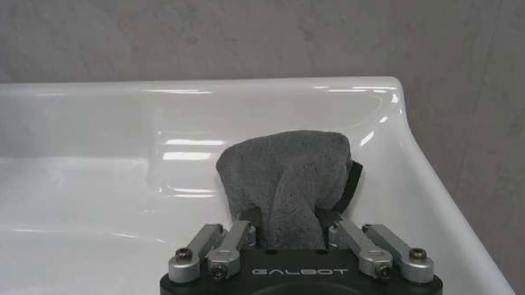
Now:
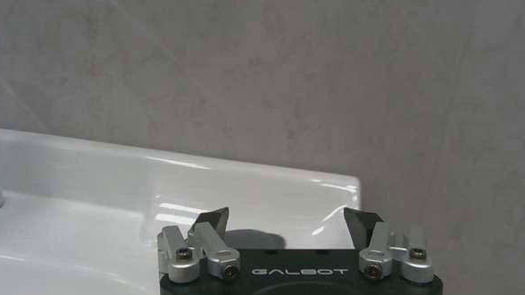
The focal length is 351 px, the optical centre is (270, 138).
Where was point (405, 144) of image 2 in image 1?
[450, 25]
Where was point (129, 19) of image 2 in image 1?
out of view
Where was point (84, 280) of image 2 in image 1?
[92, 241]
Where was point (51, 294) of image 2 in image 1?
[56, 263]
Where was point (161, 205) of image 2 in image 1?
[165, 143]
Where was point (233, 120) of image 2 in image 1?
[235, 27]
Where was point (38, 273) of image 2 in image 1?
[36, 242]
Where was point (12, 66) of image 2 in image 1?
out of view
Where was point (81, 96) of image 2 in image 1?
[41, 27]
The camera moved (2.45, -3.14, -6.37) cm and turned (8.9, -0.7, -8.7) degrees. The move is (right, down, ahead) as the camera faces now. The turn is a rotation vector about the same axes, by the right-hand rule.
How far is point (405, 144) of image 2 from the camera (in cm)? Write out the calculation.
Match in image 1: (450, 25)
Lens distortion: small
Without the rotation = (450, 25) rotated by (-8.9, 0.7, 8.7) degrees = (460, 110)
Disparity in x = 460 - 405 = 55 px
Pixels from centre = 460 - 270 = 190 px
Depth = (focal length · move right - pixels from centre · move ahead) / disparity = (351 · 2.45 - 190 · (-6.37)) / 55 = (859.95 - (-1210.3)) / 55 = 2070.25 / 55 = 37.6 cm
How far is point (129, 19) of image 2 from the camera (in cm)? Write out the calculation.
Match in image 1: out of view, so can't triangulate
Depth by eye ≈ 35.4 cm
